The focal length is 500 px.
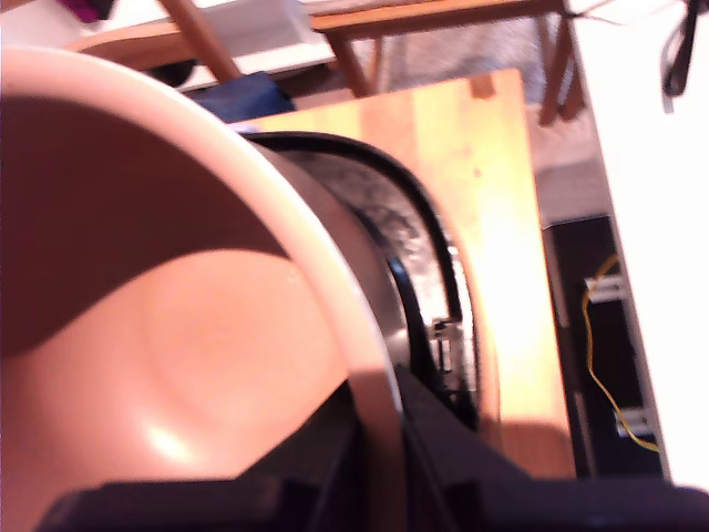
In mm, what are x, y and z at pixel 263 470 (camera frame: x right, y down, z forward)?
(-16, 34, 83)

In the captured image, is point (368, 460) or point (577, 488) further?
point (368, 460)

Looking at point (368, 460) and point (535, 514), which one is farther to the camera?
point (368, 460)

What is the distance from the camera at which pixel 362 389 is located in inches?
3.80

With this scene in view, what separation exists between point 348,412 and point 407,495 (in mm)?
19

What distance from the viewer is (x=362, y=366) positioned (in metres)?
0.095

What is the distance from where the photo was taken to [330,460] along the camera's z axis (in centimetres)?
8.5

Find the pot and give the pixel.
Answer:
[167,331]

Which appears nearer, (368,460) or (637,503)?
(637,503)

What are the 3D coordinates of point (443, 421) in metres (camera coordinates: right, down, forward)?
(0.017, 0.031, 0.098)

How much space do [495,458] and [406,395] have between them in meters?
0.029

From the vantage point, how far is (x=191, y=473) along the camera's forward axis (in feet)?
0.565

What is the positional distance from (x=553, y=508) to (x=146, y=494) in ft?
0.148

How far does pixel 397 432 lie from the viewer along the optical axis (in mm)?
98

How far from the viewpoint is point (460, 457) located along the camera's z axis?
0.084 metres

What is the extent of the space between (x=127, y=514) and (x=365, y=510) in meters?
0.059

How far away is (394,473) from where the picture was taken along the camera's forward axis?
0.324ft

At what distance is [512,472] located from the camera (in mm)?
79
